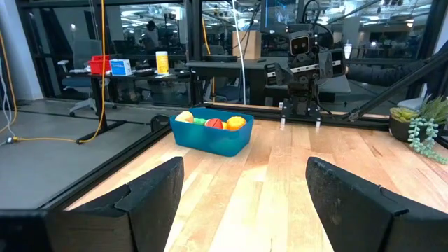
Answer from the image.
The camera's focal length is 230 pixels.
* **end effector approach offset of the blue tupperware:** 369 mm
* **the blue tupperware horizontal side vs hand:** Left
